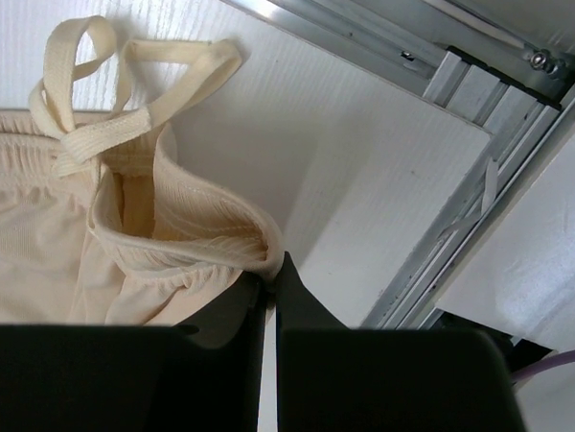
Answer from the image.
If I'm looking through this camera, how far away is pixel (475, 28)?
I'd estimate 223 mm.
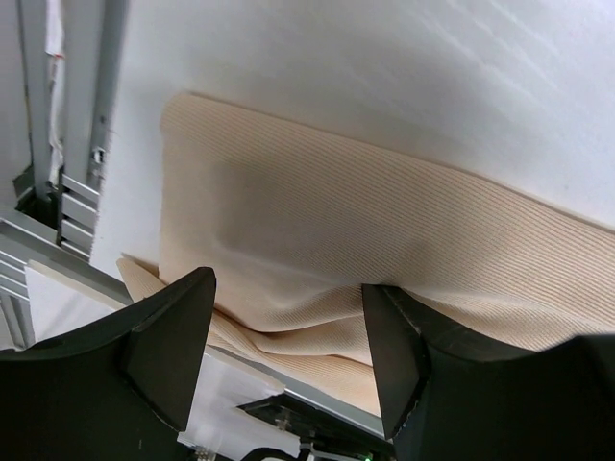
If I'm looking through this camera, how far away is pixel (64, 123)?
I'd estimate 161 mm.
